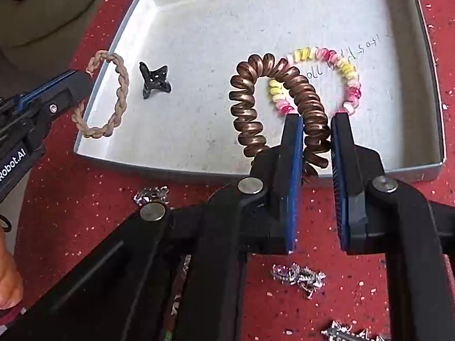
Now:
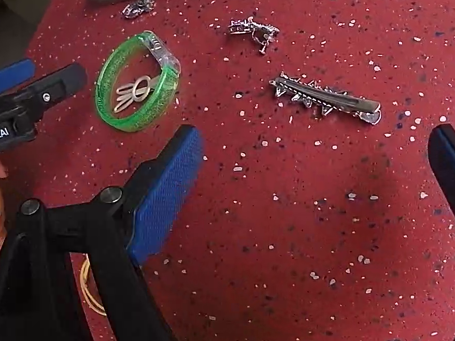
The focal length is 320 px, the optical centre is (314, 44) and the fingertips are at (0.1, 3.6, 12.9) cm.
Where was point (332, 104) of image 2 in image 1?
out of view
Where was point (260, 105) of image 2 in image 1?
out of view
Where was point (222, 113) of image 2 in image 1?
out of view
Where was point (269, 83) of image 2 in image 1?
[320, 329]
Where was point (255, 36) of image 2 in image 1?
[302, 285]
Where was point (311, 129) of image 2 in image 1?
out of view
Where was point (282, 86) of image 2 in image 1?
[334, 336]
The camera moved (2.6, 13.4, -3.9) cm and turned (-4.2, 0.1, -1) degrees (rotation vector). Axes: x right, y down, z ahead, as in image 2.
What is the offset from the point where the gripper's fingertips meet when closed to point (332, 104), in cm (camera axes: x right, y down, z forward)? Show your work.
In image 1: out of view, so can't triangulate
Depth ≈ 15.9 cm
Right of the camera = (x − centre x) × depth / focal length = (332 − 314) × 15.9 / 320 = 0.9 cm
Down from the camera = (y − centre y) × depth / focal length = (104 − 44) × 15.9 / 320 = 3.0 cm
From the fingertips = (right, down, depth) − fingertips = (0.9, 3.0, 15.9) − (0.1, 3.6, 12.9) = (0.8, -0.6, 3.0) cm
Between the fingers? no
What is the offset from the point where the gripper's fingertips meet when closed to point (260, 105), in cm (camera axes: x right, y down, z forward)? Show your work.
In image 1: out of view, so can't triangulate
Depth ≈ 17.8 cm
Right of the camera = (x − centre x) × depth / focal length = (260 − 314) × 17.8 / 320 = -3.0 cm
Down from the camera = (y − centre y) × depth / focal length = (105 − 44) × 17.8 / 320 = 3.4 cm
From the fingertips = (right, down, depth) − fingertips = (-3.0, 3.4, 17.8) − (0.1, 3.6, 12.9) = (-3.1, -0.2, 4.9) cm
Between the fingers? no
